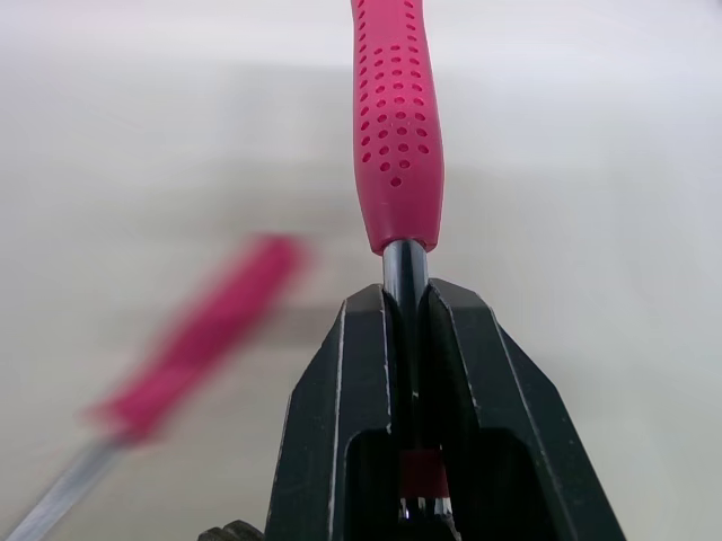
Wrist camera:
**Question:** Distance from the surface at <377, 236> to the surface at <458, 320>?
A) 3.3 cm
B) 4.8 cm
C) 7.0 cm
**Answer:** A

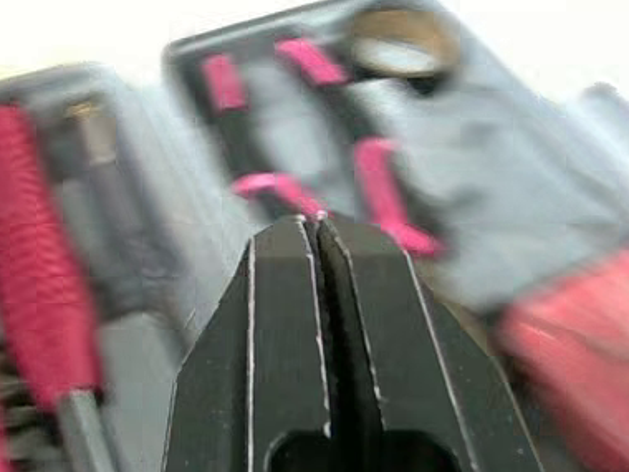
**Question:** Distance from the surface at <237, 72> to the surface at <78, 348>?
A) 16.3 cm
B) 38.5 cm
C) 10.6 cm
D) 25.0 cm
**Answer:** C

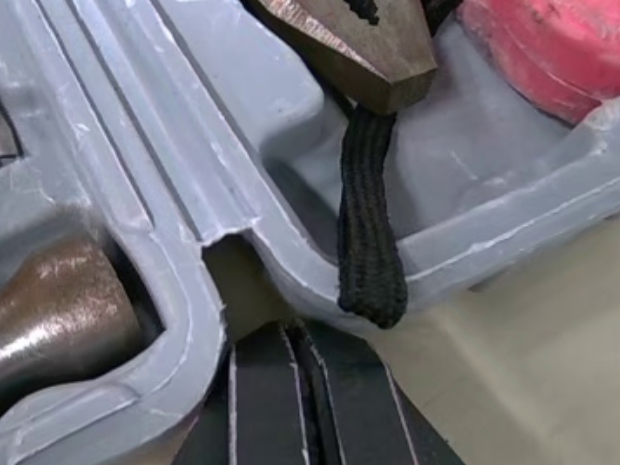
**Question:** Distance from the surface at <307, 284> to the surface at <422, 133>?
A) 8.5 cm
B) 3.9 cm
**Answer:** B

